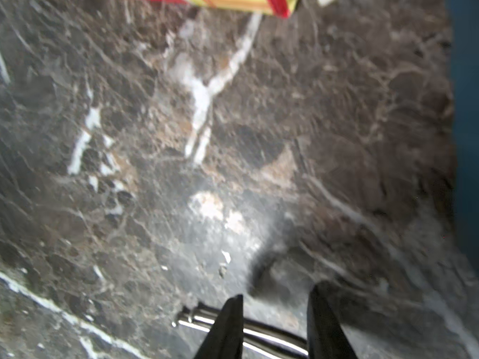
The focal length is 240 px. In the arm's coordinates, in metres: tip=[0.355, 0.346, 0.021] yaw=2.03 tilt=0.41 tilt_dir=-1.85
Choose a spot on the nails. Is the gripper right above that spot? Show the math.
Nails: at (266, 338)
Spot straight below the gripper: (278, 295)
Gap right in the picture ≈ -0.005 m
Gap up in the picture ≈ -0.022 m
Picture right, in the arm's axes = (cos(yaw), sin(yaw)) = (cos(2.03), sin(2.03)) = (-0.443, 0.896)
Picture up, in the arm's axes = (-sin(yaw), cos(yaw)) = (-0.896, -0.443)
Move = gap right × picture right + gap up × picture up = -0.005 × (-0.443, 0.896) + (-0.022) × (-0.896, -0.443) = (0.022, 0.005) m
New position = tip + move = (0.355, 0.346) + (0.022, 0.005) = (0.377, 0.351) m
Length of the move = √(0.022² + 0.005²) = 0.023 m
Lined up (within 0.02 m)? 0.023 ≥ 0.02, so no
